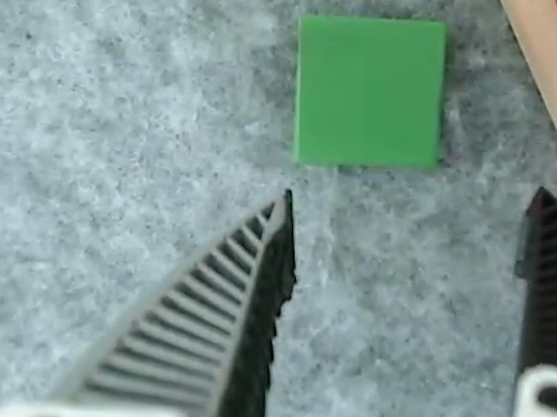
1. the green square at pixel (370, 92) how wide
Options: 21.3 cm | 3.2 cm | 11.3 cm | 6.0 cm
3.2 cm
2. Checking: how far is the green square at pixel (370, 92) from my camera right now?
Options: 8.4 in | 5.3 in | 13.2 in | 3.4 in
5.3 in
